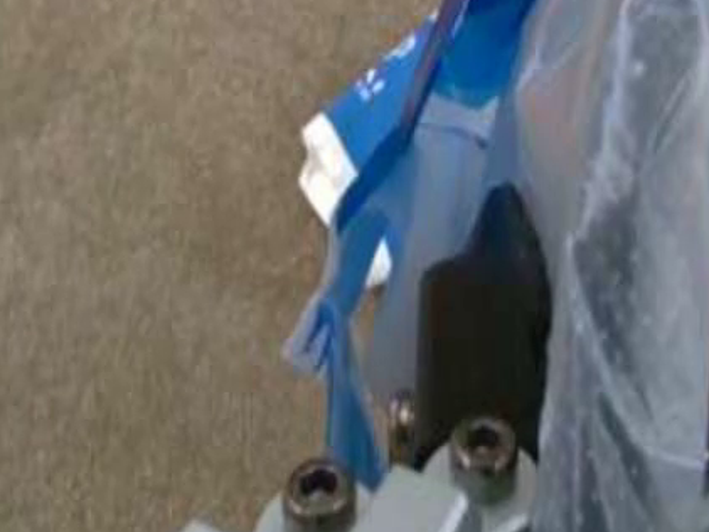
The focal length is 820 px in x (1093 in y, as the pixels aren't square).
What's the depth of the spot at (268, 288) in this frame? 430mm or so.
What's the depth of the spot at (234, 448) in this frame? 403mm or so.
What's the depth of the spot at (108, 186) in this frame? 441mm or so.
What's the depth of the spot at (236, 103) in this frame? 462mm or so.
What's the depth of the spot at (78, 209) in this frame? 436mm or so.
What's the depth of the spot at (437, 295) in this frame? 125mm or so.
